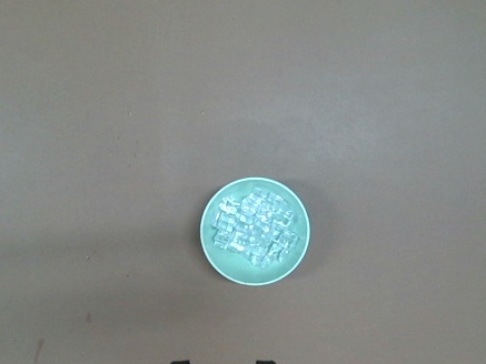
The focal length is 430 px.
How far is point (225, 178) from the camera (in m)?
0.572
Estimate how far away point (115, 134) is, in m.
0.564
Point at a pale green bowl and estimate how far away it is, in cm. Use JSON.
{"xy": [227, 262], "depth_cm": 55.4}
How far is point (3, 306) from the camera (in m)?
0.591
